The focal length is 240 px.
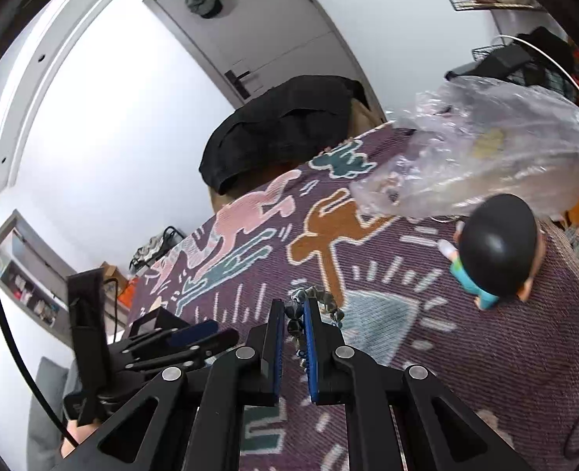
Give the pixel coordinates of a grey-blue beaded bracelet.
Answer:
[320,300]

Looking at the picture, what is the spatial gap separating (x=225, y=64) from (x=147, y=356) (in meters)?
1.653

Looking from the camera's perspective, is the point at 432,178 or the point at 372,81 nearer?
the point at 432,178

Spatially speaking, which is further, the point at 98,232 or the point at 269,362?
the point at 98,232

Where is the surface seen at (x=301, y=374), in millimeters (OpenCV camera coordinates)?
(11, 128, 195)

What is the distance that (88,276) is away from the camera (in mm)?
116

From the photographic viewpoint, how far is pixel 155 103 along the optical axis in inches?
52.05

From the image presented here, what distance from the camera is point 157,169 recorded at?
5.329ft

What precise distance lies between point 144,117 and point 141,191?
621 millimetres

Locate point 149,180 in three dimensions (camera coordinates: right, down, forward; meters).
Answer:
(-1.122, -0.453, 1.658)

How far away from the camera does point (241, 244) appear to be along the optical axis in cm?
41.8

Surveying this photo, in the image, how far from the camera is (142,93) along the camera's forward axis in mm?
1253

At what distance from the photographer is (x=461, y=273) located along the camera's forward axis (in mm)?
156

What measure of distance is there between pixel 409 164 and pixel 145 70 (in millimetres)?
1814

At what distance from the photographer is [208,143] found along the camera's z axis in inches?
26.99

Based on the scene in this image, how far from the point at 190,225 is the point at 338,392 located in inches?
82.95

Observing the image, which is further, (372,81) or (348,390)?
(372,81)

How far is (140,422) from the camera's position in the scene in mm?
41
